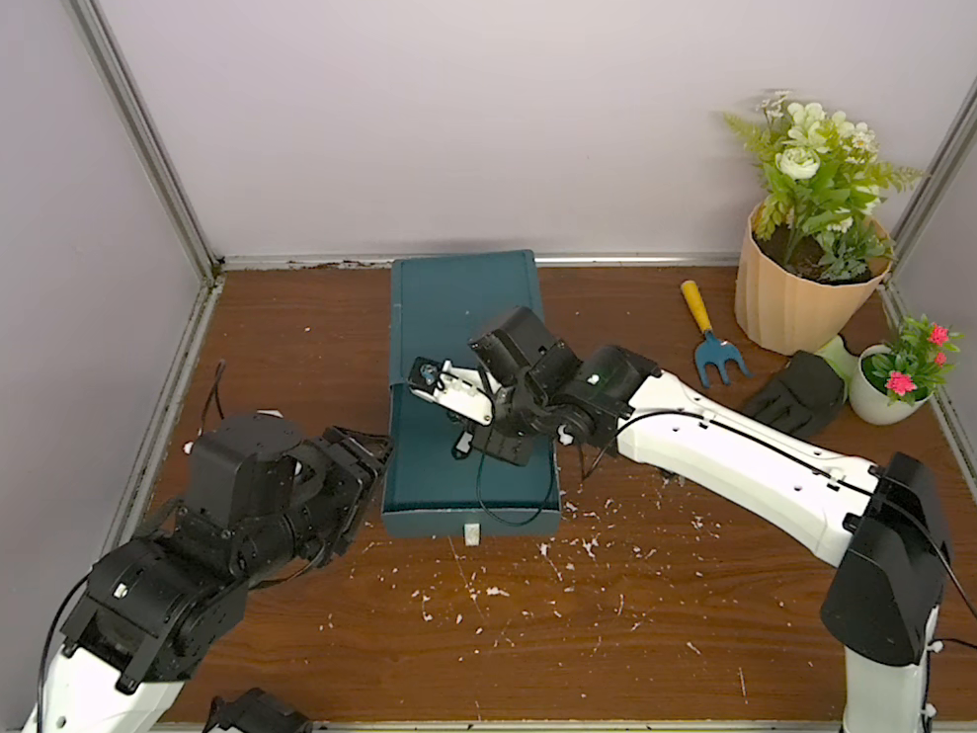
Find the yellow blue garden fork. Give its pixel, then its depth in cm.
(710, 351), 110.6 cm
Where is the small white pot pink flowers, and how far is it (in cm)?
(890, 382), 93.0 cm
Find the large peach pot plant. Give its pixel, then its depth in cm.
(816, 242), 103.1 cm
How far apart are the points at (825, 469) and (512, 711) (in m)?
0.493
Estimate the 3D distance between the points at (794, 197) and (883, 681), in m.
0.612
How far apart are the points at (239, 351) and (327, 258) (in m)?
0.236
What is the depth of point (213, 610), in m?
0.448
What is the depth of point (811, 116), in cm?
93.6
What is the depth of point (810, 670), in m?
0.821
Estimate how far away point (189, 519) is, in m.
0.482
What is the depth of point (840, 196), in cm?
91.8
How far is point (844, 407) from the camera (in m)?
1.038
